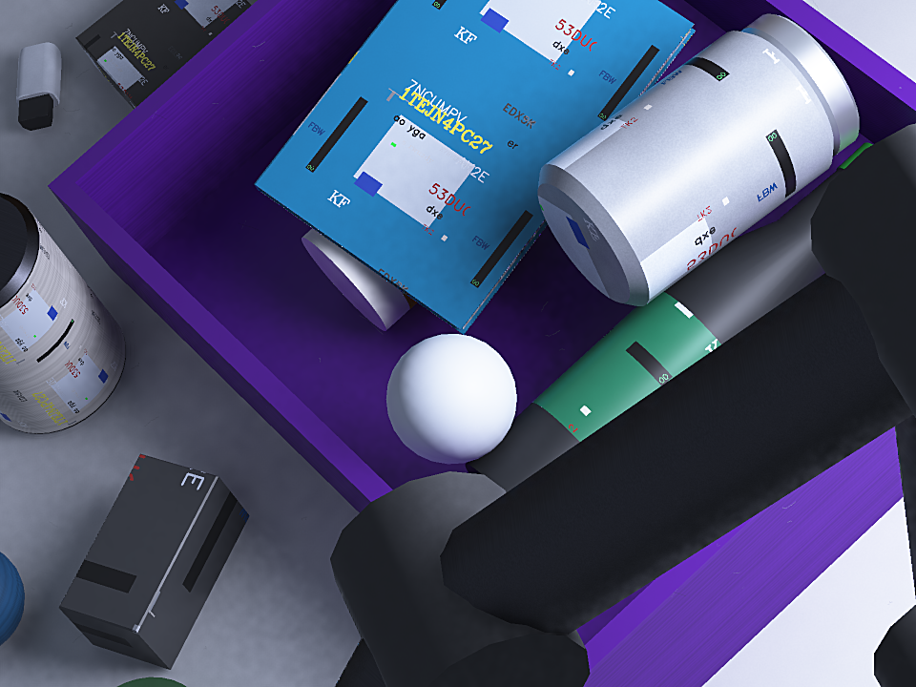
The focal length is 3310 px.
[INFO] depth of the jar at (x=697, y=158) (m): 1.42
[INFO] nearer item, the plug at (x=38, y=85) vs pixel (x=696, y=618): pixel (x=696, y=618)
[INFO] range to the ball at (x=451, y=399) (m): 1.41
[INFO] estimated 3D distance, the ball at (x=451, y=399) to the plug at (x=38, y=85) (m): 0.39
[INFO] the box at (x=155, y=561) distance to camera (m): 1.50
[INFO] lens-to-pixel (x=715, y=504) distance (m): 1.03
